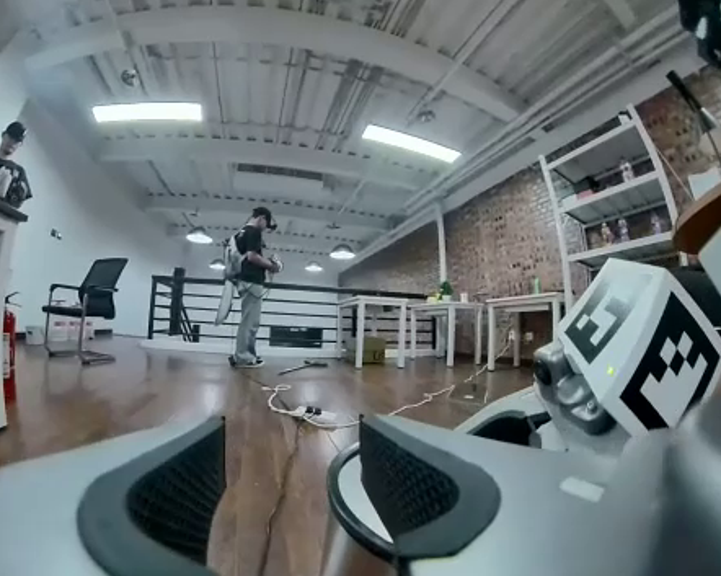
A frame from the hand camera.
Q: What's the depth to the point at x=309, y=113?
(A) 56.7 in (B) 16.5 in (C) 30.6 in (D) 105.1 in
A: D
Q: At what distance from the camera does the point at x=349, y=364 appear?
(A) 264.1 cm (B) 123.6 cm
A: A
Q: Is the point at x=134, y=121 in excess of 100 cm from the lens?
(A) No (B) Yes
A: B
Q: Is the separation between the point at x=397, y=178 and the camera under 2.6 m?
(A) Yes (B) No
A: B
